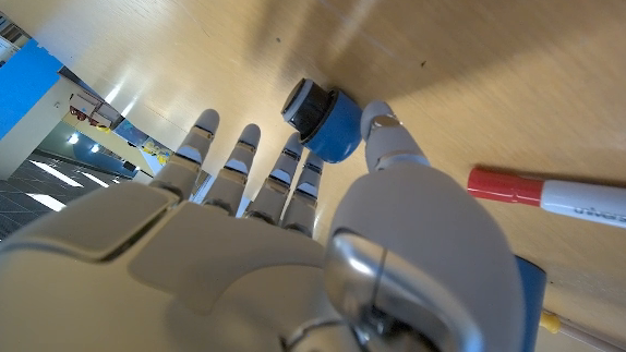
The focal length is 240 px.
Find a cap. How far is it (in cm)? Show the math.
Pixel: (495, 186)
Edge pixels: (502, 200), (507, 175)
Size in pixels = sqrt((507 - 502)**2 + (200 - 175)**2) = 25 px
True size ~ 1.4 cm
Distance = focal length * true size / size in pixels = 240 * 1.4 / 25 = 13.4 cm
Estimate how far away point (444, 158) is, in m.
0.164
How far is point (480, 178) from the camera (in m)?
0.148
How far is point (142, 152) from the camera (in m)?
4.439
